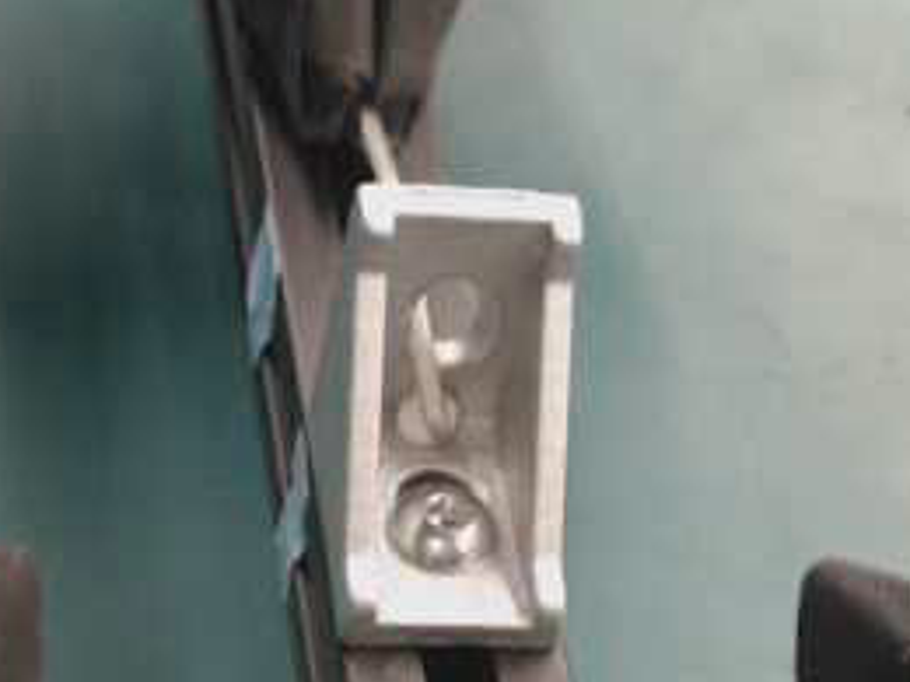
Side to side, the width of the fitting is about 1 inch.
